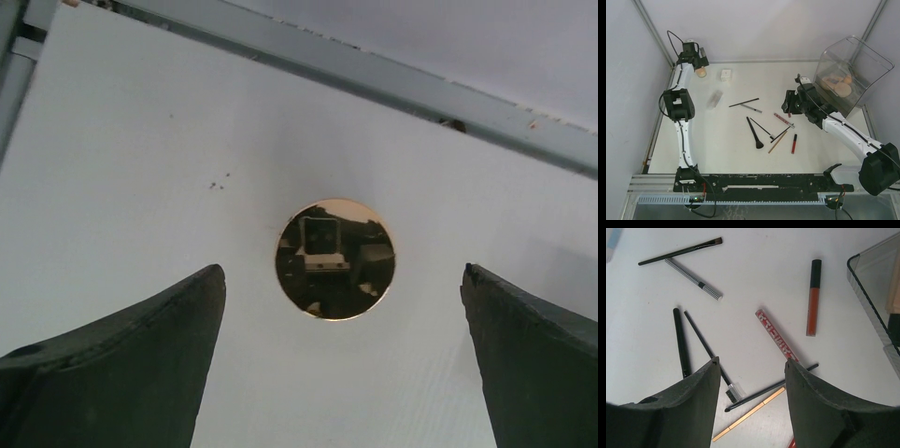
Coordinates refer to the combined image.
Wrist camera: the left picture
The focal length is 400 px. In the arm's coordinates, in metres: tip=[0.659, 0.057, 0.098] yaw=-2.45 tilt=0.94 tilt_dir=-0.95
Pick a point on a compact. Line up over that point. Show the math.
Compact: pixel (335, 259)
Spot straight below the gripper: (337, 269)
Offset right in the picture ≈ -0.001 m
Offset up in the picture ≈ 0.005 m
Picture right, in the arm's axes = (cos(yaw), sin(yaw)) = (cos(-2.45), sin(-2.45)) = (-0.770, -0.638)
Picture up, in the arm's axes = (-sin(yaw), cos(yaw)) = (0.638, -0.770)
Move = offset right × picture right + offset up × picture up = -0.001 × (-0.770, -0.638) + 0.005 × (0.638, -0.770) = (0.004, -0.003) m
Target = tip + move = (0.659, 0.057) + (0.004, -0.003) = (0.663, 0.054) m
Length of the move = √(0.004² + (-0.003)²) = 0.005 m
Lined up before the move (within 0.02 m)? 0.005 < 0.02, so yes
